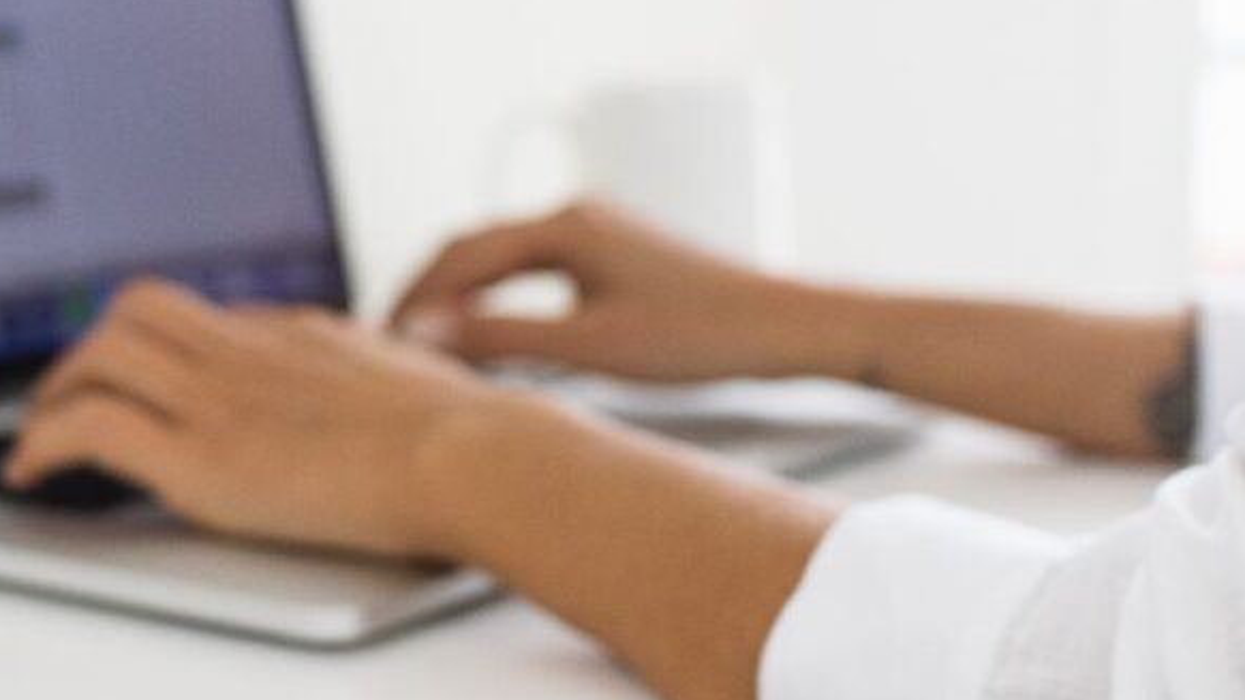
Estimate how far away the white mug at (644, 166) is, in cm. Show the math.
Edge pixels: (496, 139), (790, 194)
Real size ~ 16.4 cm
Size in the image = sqrt((790 - 496)**2 + (194 - 139)**2) = 299 px
Focal length ~ 2060 px
Distance = focal length * real size / size in the image = 2060 * 16.4 / 299 = 113.0 cm
